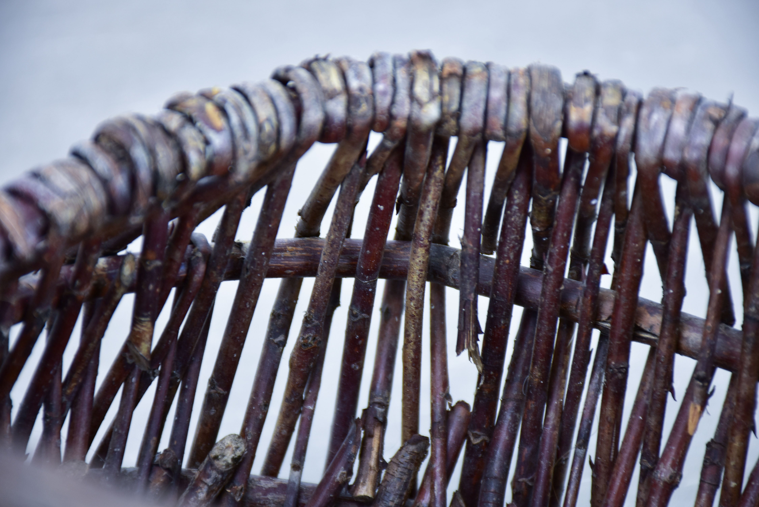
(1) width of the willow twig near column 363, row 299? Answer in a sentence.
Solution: I'd say 0.7cm.
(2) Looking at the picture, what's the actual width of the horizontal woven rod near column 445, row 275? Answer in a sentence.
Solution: I'd put it at 1.0cm.
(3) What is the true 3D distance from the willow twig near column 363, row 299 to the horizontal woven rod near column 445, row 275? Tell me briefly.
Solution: Best guess: 2.9cm.
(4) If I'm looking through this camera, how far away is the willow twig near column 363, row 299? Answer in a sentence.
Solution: The camera is 31.7cm from the willow twig near column 363, row 299.
